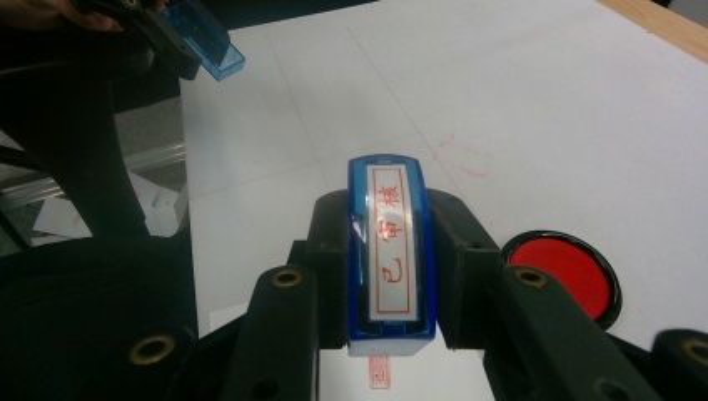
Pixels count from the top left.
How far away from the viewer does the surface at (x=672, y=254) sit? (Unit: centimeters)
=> ~23.4 centimeters
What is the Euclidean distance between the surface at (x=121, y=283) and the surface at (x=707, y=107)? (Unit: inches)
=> ~19.6 inches
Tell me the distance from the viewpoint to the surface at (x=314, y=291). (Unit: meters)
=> ~0.067 meters
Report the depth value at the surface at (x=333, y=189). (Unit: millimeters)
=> ~285 millimeters
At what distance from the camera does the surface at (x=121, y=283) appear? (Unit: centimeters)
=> ~26.0 centimeters
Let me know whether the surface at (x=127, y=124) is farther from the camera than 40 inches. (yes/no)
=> yes
